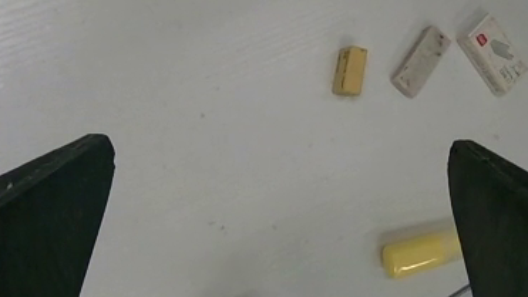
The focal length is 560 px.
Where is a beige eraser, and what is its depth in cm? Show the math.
Location: (352, 58)
Edge pixels: (345, 96), (354, 46)
Span in the image = √((354 - 345)² + (96 - 46)²) = 51 px
Physical span ≈ 3.5 cm
Distance = focal length × physical span / span in the image = 560 × 3.5 / 51 = 38.4 cm
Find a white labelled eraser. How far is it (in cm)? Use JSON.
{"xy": [424, 54], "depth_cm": 40.7}
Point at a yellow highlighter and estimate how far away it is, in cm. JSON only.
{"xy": [414, 255], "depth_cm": 38.9}
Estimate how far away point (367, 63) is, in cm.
40.1
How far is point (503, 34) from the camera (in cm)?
43.0
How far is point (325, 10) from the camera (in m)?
0.39
